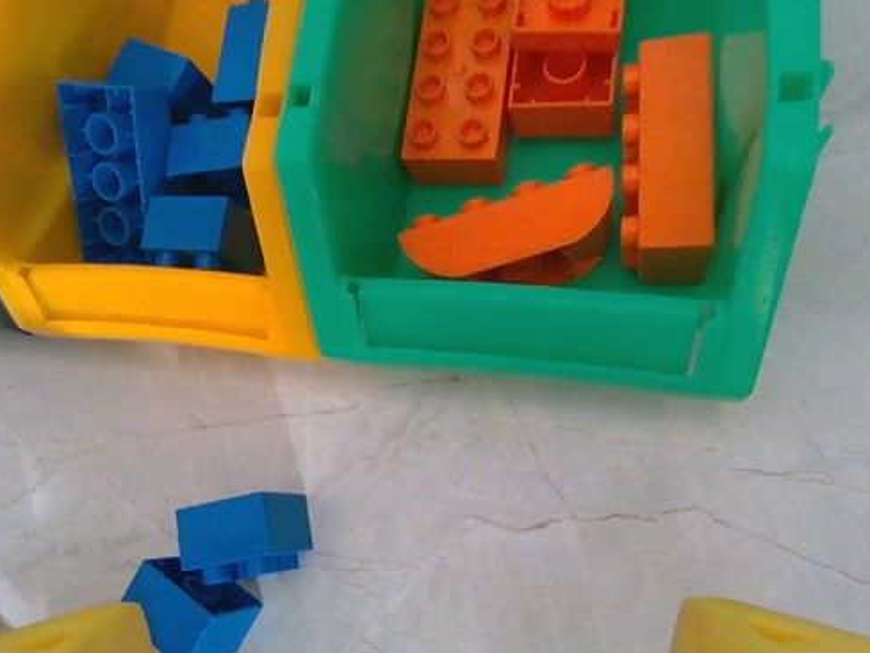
1. For a robot that picked up the blue lego seen at (198,621), which way would it carry it to reach the yellow bin seen at (56,9), left or right in the frame?
Left
2. To get to the green plastic bin seen at (610,327), what vertical direction in the photo does the blue brick seen at (143,63) need to move in?
Down
3. Going by the picture alone, is the blue lego seen at (198,621) up or down from the yellow bin seen at (56,9)? One word.
Down
4. Moving the blue lego seen at (198,621) horizontally to reach the green plastic bin seen at (610,327): right or left?
Right
5. is the robot hand on the right or left of the blue brick seen at (143,63) in this shot?
Right
